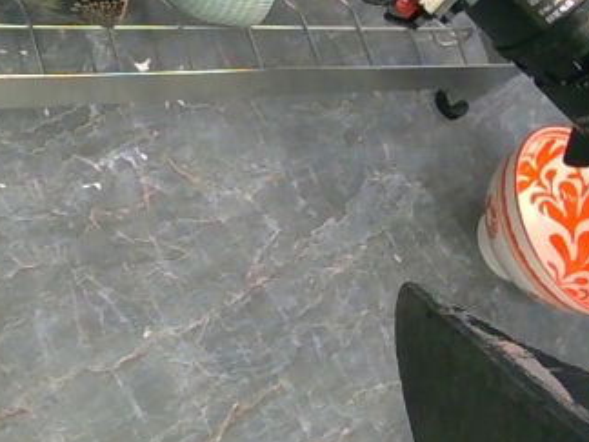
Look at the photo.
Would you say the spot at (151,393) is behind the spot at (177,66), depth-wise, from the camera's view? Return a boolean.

false

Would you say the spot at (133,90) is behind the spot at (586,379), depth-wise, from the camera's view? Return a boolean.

true

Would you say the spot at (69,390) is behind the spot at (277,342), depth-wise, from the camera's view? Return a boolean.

false

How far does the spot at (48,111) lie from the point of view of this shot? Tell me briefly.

The spot at (48,111) sits about 367mm away.

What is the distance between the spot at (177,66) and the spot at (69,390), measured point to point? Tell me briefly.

They're about 183mm apart.

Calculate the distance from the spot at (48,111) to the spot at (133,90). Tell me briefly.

It's about 49mm.

